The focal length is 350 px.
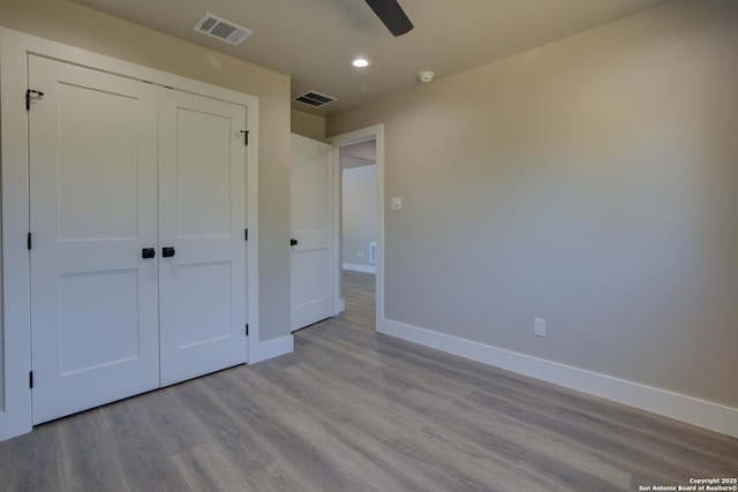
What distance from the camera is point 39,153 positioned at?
1952 mm

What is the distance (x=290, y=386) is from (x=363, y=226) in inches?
226

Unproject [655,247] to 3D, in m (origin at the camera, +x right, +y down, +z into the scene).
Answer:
(1.76, 0.01, 2.14)

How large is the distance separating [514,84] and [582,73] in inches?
18.3

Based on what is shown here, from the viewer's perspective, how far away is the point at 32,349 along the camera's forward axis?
196 centimetres

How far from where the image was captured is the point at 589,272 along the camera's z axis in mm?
2385

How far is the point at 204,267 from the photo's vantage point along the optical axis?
263 centimetres

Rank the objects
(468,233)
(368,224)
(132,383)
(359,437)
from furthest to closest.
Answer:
(368,224) → (468,233) → (132,383) → (359,437)

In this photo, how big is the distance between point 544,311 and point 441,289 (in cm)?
90

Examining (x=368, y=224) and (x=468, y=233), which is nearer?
(x=468, y=233)

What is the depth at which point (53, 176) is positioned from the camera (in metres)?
2.00

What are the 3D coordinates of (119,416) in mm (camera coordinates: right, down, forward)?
(-1508, 1031, 2104)

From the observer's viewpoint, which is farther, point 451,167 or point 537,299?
point 451,167

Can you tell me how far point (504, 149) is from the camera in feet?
9.09

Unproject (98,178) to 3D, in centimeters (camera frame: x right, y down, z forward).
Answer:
(-167, -42, 215)

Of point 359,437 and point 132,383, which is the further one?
point 132,383

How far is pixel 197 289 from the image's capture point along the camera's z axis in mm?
2600

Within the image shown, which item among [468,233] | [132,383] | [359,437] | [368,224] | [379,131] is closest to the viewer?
[359,437]

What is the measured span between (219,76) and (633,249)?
3.13 meters

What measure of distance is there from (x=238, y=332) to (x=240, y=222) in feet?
2.91

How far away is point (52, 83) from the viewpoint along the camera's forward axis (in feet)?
6.51

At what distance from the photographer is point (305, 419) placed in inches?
81.9

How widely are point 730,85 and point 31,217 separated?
3.93m
